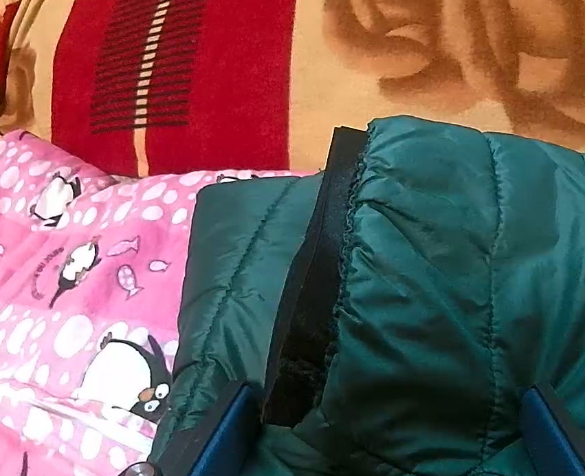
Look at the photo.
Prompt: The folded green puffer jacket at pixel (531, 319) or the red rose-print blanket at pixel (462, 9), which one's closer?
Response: That would be the folded green puffer jacket.

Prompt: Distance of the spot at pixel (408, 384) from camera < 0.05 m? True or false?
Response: false

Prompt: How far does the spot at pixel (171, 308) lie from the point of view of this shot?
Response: It's about 0.202 m away.

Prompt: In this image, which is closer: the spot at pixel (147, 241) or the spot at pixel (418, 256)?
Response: the spot at pixel (418, 256)

